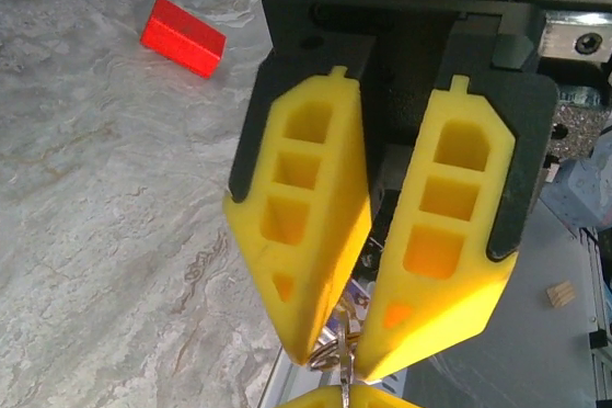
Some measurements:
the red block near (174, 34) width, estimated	4.0 centimeters
